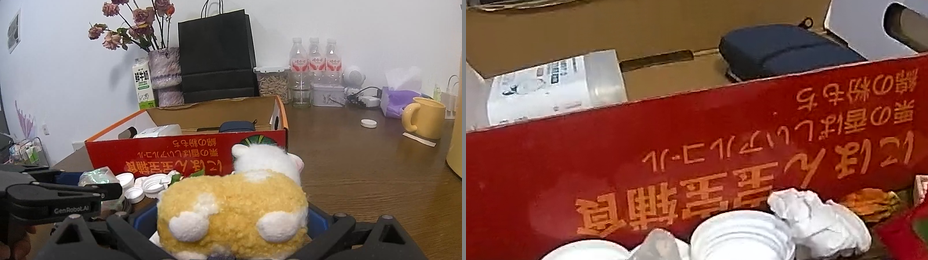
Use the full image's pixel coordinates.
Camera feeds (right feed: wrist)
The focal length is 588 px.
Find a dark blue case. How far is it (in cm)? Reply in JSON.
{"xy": [783, 55], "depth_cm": 35.3}
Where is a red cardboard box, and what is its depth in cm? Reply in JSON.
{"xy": [657, 180], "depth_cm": 23.1}
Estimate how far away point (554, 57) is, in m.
0.432
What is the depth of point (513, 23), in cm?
41.5
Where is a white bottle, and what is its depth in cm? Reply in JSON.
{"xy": [552, 90], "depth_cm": 30.8}
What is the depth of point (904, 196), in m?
0.258
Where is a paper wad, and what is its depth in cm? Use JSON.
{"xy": [821, 227], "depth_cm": 21.2}
